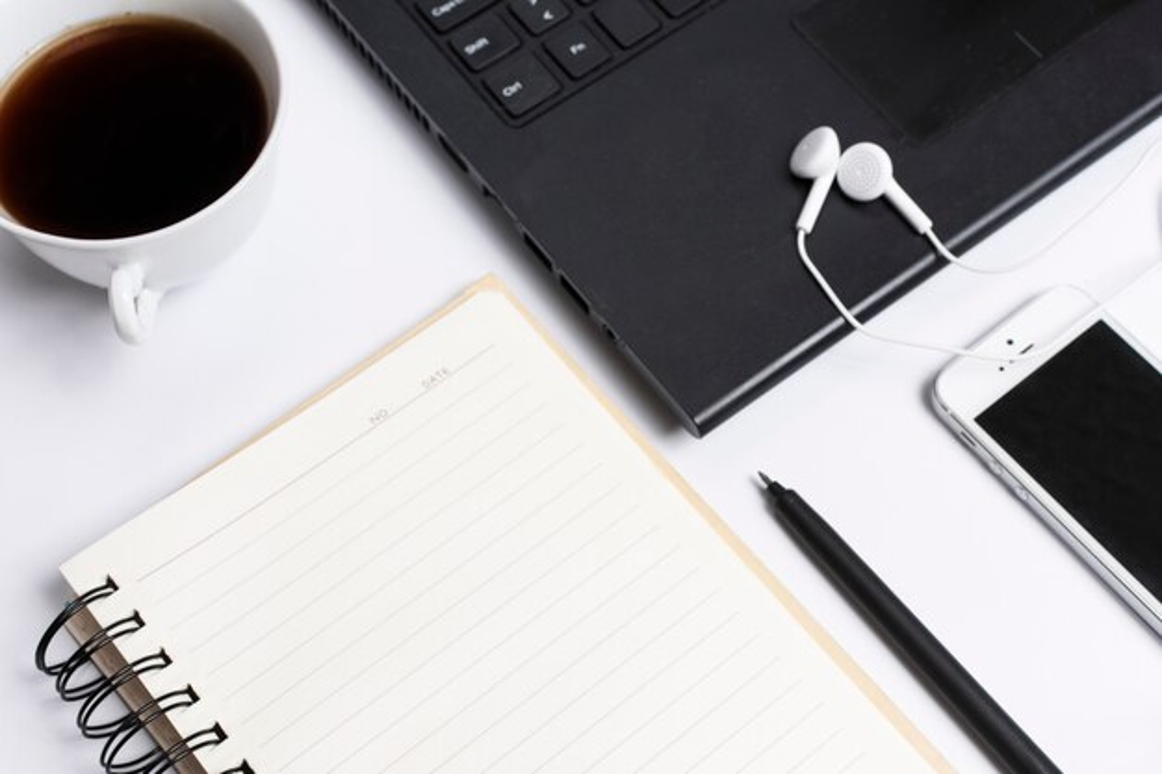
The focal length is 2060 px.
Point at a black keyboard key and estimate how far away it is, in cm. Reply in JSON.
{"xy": [522, 84], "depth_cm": 61.2}
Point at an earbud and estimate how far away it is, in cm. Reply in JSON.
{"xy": [815, 169], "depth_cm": 59.8}
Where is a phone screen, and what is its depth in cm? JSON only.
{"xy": [1092, 444], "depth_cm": 58.5}
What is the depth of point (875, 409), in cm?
60.1
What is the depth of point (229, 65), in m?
0.576
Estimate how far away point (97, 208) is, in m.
0.568
